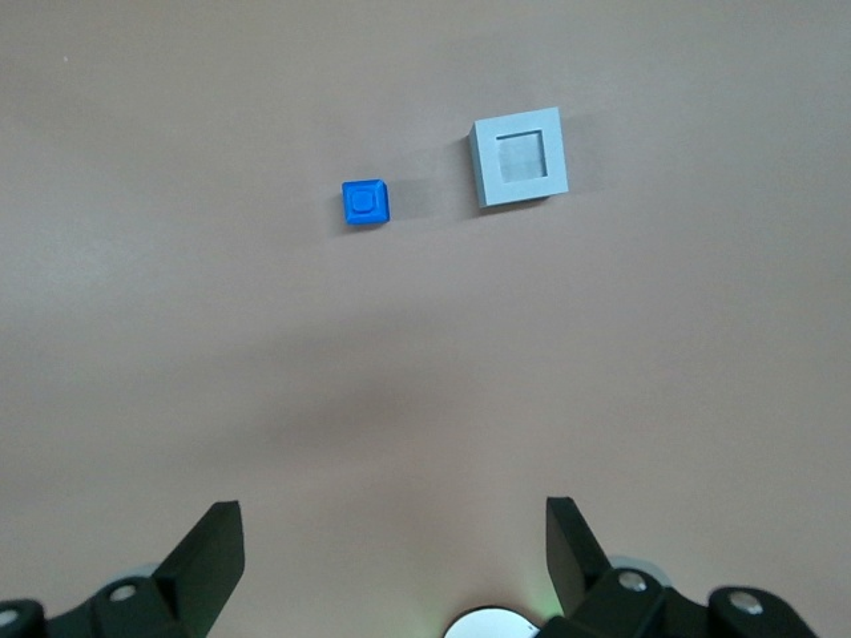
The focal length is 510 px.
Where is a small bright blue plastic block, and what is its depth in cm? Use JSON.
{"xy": [364, 198], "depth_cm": 55.3}
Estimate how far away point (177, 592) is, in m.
0.108
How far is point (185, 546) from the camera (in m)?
0.112
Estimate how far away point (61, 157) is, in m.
0.621
